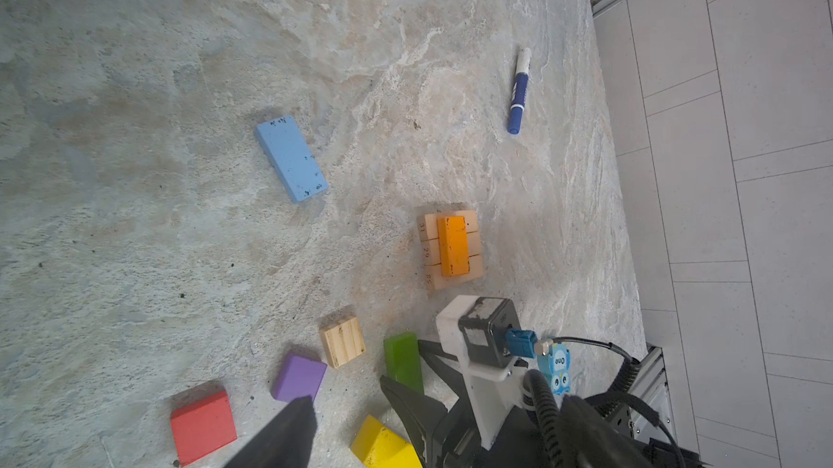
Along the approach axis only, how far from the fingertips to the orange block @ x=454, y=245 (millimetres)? 227 mm
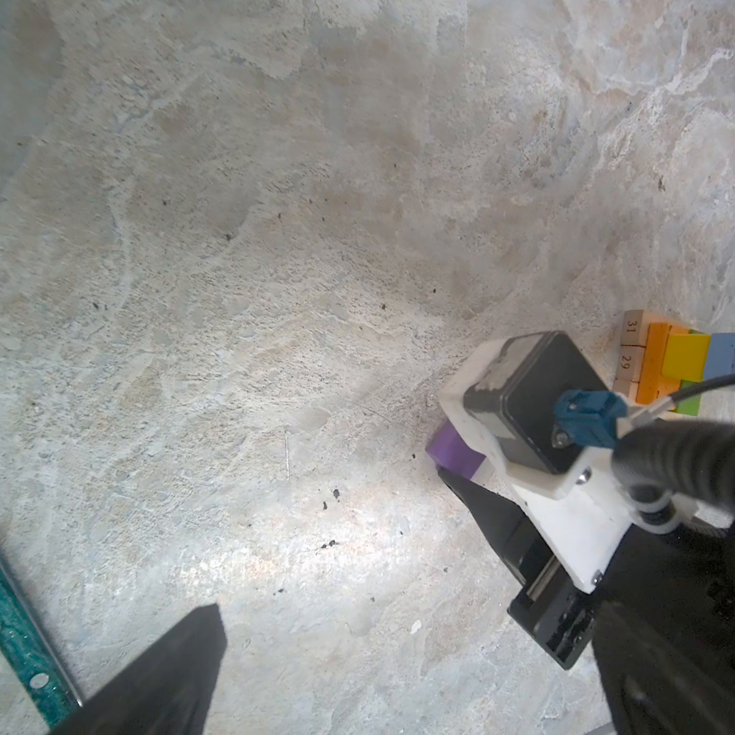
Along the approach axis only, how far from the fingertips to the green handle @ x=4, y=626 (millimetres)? 45 mm
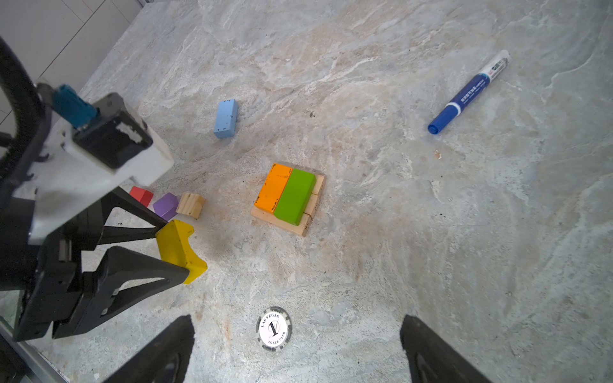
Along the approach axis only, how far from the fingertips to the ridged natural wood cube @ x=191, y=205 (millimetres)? 213 mm
